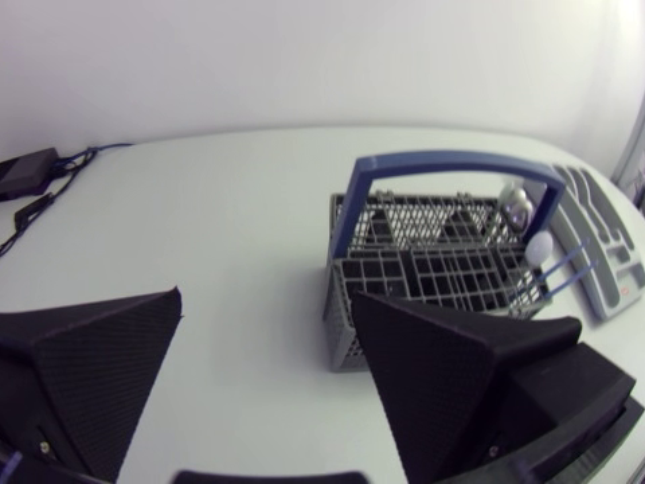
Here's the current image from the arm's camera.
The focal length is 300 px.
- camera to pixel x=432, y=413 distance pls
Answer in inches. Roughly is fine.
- 2in
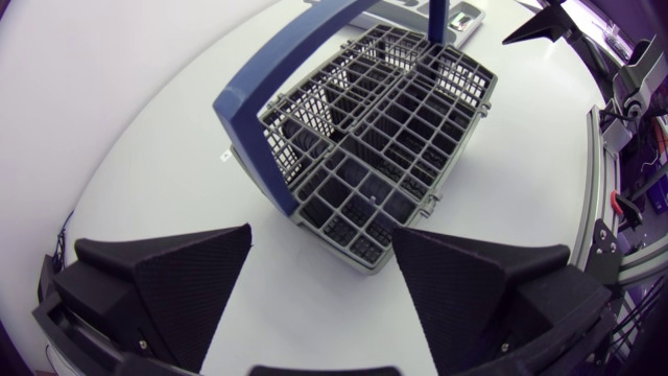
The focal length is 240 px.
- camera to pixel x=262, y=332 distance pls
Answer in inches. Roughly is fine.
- 9in
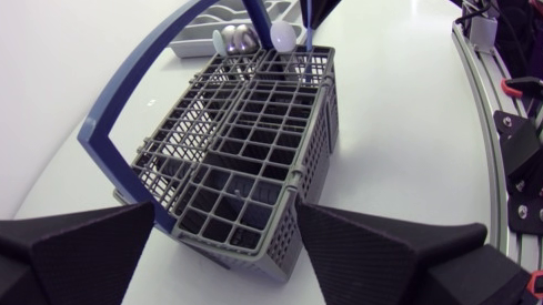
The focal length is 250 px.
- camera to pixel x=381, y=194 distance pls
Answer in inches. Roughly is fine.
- 10in
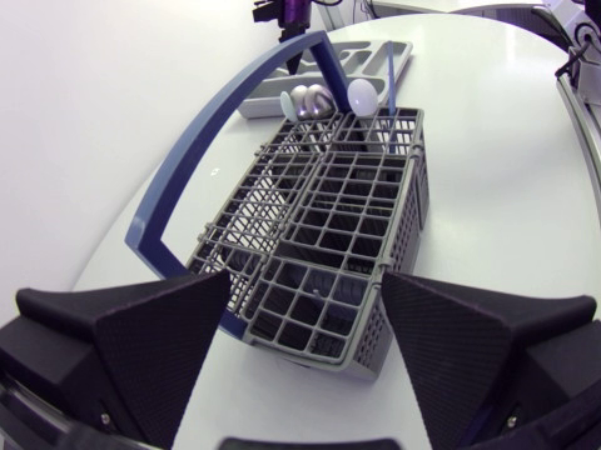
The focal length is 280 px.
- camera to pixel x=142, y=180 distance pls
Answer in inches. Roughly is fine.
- 26in
